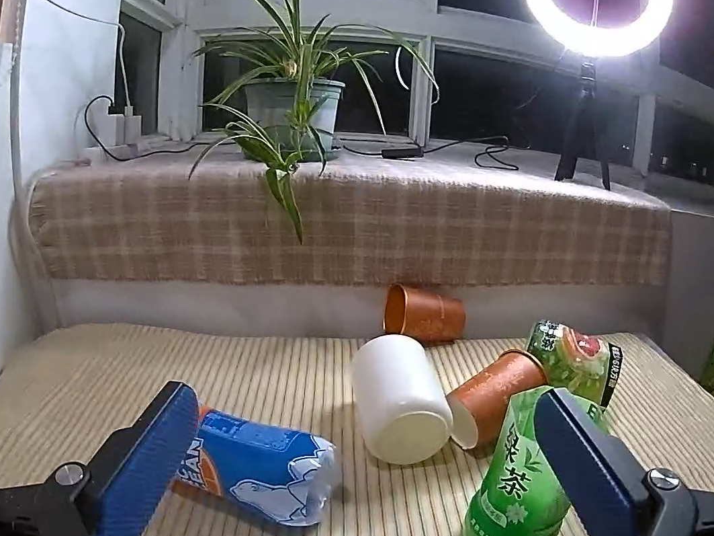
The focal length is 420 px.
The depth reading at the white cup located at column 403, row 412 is 286 mm.
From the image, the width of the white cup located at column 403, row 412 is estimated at 68 mm.
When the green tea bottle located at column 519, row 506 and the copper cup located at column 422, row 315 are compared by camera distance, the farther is the copper cup.
